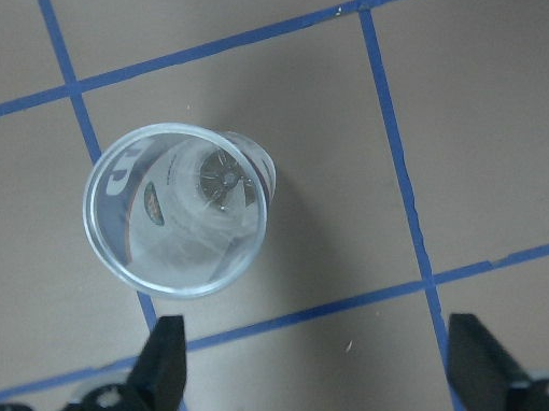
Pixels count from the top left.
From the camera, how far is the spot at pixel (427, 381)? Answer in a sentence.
Along the camera's viewing axis, the spot at pixel (427, 381) is 44.4 cm out.
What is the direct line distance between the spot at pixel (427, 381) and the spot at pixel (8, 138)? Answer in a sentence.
Taking depth into account, the spot at pixel (427, 381) and the spot at pixel (8, 138) are 41.5 cm apart.
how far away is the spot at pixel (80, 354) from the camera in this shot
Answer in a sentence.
Looking through the camera, the spot at pixel (80, 354) is about 44.3 cm away.
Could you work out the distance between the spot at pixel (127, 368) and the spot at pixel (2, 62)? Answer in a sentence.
A straight line from the spot at pixel (127, 368) to the spot at pixel (2, 62) would be 27.7 cm long.
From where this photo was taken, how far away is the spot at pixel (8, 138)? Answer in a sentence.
The range from the camera to the spot at pixel (8, 138) is 41.8 cm.
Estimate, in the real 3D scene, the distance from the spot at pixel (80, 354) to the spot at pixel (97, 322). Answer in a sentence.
The spot at pixel (80, 354) and the spot at pixel (97, 322) are 3.4 cm apart.
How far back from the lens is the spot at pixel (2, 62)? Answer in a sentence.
The camera is separated from the spot at pixel (2, 62) by 41.0 cm.
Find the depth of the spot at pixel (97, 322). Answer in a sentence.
By my estimate, the spot at pixel (97, 322) is 43.8 cm from the camera.
